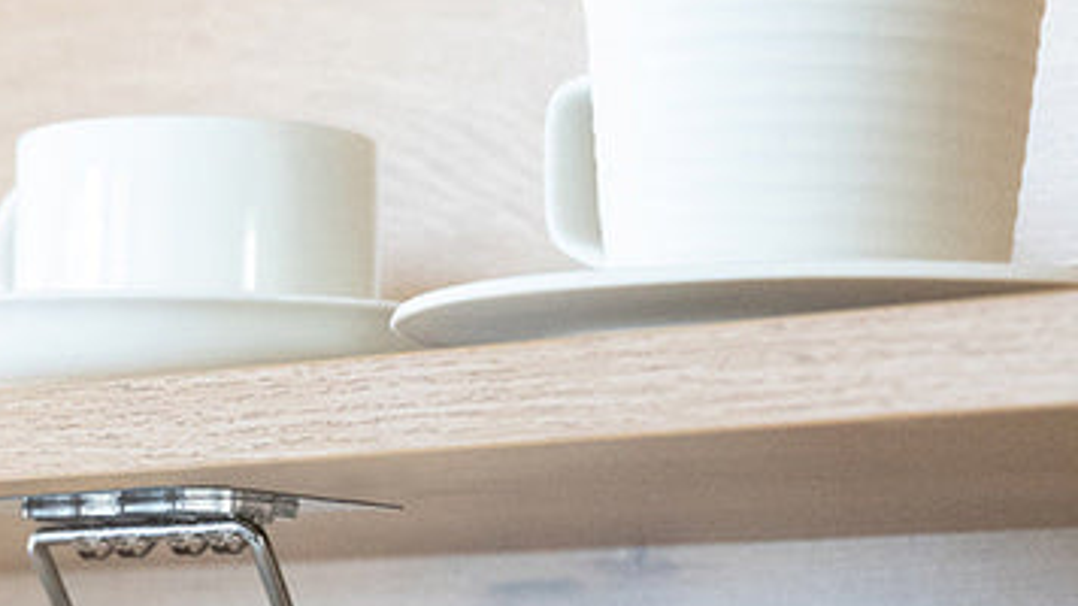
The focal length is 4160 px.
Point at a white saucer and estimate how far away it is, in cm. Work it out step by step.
Location: (694, 298)
Endpoints: (392, 322), (1076, 274)
Size in the image = √((1076 - 392)² + (322 - 274)²) = 686 px
True size ≈ 13.5 cm
Depth = focal length × true size / size in the image = 4160 × 13.5 / 686 = 81.9 cm
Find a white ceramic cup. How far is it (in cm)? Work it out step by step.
Location: (794, 110)
Endpoints: (546, 140), (1031, 86)
Size in the image = √((1031 - 546)² + (140 - 86)²) = 488 px
True size ≈ 9.6 cm
Depth = focal length × true size / size in the image = 4160 × 9.6 / 488 = 81.8 cm
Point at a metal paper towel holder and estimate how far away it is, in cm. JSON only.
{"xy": [213, 534], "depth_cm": 92.4}
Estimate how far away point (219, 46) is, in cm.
110.4
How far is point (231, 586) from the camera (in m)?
1.11
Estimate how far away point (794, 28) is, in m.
0.82
